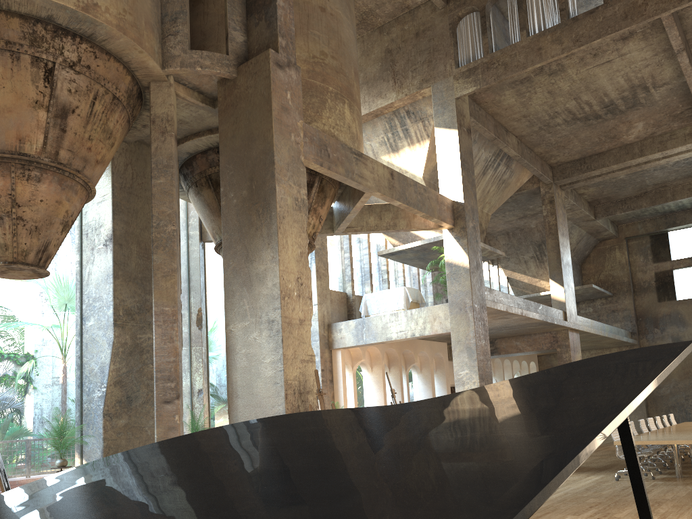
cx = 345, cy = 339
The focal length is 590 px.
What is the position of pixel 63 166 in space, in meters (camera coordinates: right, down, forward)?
(-3.64, -2.23, 7.65)

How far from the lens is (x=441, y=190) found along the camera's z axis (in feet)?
46.3

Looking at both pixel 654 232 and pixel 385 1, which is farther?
pixel 654 232

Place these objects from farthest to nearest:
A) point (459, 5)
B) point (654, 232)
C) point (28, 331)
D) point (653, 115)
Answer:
point (28, 331) > point (654, 232) > point (653, 115) > point (459, 5)

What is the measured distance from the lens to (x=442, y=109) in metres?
14.2

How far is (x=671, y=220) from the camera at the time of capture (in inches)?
1019

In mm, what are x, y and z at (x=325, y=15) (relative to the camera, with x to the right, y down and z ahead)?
(-377, -5931, 10873)

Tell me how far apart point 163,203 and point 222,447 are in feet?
25.3

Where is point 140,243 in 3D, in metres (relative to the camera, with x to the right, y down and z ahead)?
(-3.51, -1.64, 10.15)

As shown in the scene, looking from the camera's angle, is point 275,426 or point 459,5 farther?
point 459,5

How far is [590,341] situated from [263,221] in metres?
19.3

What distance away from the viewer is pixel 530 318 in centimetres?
1641

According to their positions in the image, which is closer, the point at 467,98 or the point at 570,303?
the point at 467,98

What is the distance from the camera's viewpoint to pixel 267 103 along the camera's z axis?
7.97m

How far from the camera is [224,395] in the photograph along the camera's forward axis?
54.8 metres

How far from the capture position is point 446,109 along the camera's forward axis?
1418 cm

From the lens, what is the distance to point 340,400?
16.3 m

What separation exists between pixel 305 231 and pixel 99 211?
4.15 metres

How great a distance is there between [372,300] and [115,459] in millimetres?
15277

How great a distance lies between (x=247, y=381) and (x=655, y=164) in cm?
1678

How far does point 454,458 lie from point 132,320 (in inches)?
387

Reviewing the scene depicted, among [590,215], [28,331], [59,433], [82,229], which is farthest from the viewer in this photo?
[28,331]

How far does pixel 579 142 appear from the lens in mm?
18170
